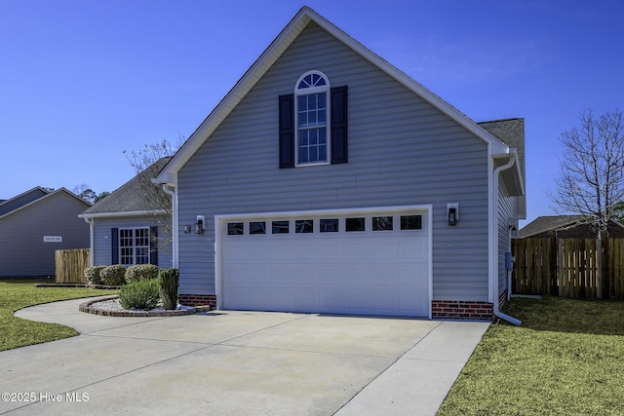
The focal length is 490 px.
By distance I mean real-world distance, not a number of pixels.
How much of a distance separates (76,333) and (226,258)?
4.23 m

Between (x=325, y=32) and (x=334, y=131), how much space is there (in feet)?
7.50

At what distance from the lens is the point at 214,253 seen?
1216cm

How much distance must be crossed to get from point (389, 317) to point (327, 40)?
20.7ft

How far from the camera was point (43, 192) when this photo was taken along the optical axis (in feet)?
95.3

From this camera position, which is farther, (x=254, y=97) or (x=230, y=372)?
(x=254, y=97)

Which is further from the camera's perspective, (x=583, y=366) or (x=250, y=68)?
(x=250, y=68)

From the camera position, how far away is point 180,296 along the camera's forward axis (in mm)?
12492

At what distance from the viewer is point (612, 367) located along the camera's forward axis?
598cm

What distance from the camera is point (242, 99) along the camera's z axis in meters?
11.9

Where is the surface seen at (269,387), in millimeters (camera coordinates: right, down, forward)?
(-455, 1926, 5273)

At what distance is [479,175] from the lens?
9773 millimetres

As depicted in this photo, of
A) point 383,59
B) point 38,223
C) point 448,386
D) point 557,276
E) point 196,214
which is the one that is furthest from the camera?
point 38,223

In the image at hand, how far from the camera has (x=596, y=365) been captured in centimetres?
608

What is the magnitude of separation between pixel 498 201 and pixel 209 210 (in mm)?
6813

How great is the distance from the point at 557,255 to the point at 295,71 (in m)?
9.51

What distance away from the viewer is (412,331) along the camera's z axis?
862 cm

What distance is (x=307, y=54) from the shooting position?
37.2 ft

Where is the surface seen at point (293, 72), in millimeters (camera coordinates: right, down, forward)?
(-422, -3170, 11492)

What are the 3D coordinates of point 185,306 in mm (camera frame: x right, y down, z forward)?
(-3132, 2443, 12188)

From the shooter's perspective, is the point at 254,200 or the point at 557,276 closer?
the point at 254,200

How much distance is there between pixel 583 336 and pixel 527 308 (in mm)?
3681

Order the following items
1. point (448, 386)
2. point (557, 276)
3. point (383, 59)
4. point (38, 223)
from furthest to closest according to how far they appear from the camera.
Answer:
point (38, 223) > point (557, 276) > point (383, 59) > point (448, 386)
